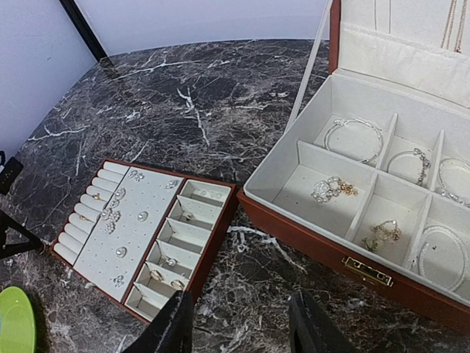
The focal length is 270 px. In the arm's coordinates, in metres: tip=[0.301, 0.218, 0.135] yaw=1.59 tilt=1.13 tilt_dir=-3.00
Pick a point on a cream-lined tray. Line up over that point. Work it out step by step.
Cream-lined tray: at (143, 223)
Spot straight below the gripper: (279, 325)
Offset right in the image ~ -0.133 m
Offset up in the image ~ 0.100 m
Image right, in the arm's axes = (cos(yaw), sin(yaw)) = (cos(1.59), sin(1.59)) = (-0.019, 1.000)
Image up, in the arm's axes = (-sin(yaw), cos(yaw)) = (-1.000, -0.019)
Move = offset right * image right + offset up * image up = -0.133 * (-0.019, 1.000) + 0.100 * (-1.000, -0.019) = (-0.097, -0.135) m
New position = tip + move = (0.301, 0.218) + (-0.097, -0.135) = (0.204, 0.083) m
Length of the move = sqrt((-0.097)**2 + (-0.135)**2) = 0.166 m
Lined up already (within 0.02 m)? 0.166 >= 0.02, so no
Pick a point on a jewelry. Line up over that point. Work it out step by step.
Jewelry: at (342, 122)
Spot straight below the gripper: (279, 325)
Offset right in the image ~ 0.092 m
Offset up in the image ~ 0.204 m
Image right, in the arm's axes = (cos(yaw), sin(yaw)) = (cos(1.59), sin(1.59)) = (-0.019, 1.000)
Image up, in the arm's axes = (-sin(yaw), cos(yaw)) = (-1.000, -0.019)
Move = offset right * image right + offset up * image up = 0.092 * (-0.019, 1.000) + 0.204 * (-1.000, -0.019) = (-0.206, 0.088) m
New position = tip + move = (0.301, 0.218) + (-0.206, 0.088) = (0.095, 0.306) m
Length of the move = sqrt((-0.206)**2 + 0.088**2) = 0.224 m
Lined up already (within 0.02 m)? 0.224 >= 0.02, so no
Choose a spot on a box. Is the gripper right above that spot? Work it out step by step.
Box: at (404, 103)
Spot straight below the gripper: (279, 325)
Offset right in the image ~ 0.151 m
Offset up in the image ~ 0.175 m
Image right, in the arm's axes = (cos(yaw), sin(yaw)) = (cos(1.59), sin(1.59)) = (-0.019, 1.000)
Image up, in the arm's axes = (-sin(yaw), cos(yaw)) = (-1.000, -0.019)
Move = offset right * image right + offset up * image up = 0.151 * (-0.019, 1.000) + 0.175 * (-1.000, -0.019) = (-0.178, 0.148) m
New position = tip + move = (0.301, 0.218) + (-0.178, 0.148) = (0.123, 0.366) m
Length of the move = sqrt((-0.178)**2 + 0.148**2) = 0.231 m
Lined up (within 0.02 m)? 0.231 >= 0.02, so no
